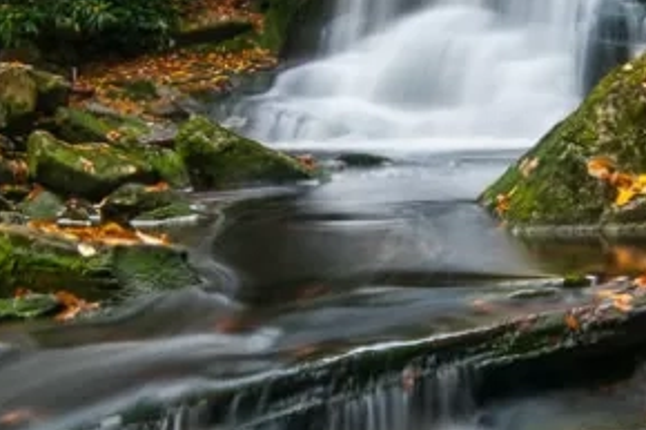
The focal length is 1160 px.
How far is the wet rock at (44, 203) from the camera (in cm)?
830.5
